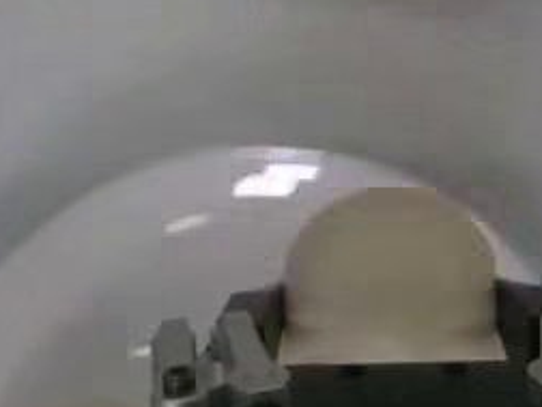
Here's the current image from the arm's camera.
The range from the camera to the spot at pixel (392, 44) is 34.9 cm.
Along the camera's viewing axis, the spot at pixel (74, 78) is 35.6 cm out.
The spot at pixel (190, 222) sits 33.3 cm from the camera.
The spot at pixel (349, 179) sits 32.5 cm from the camera.
The real-world distance between the spot at pixel (44, 89) and the spot at pixel (349, 179) is approximately 15.5 cm.
The spot at pixel (74, 78) and the spot at pixel (190, 222) are 9.4 cm apart.
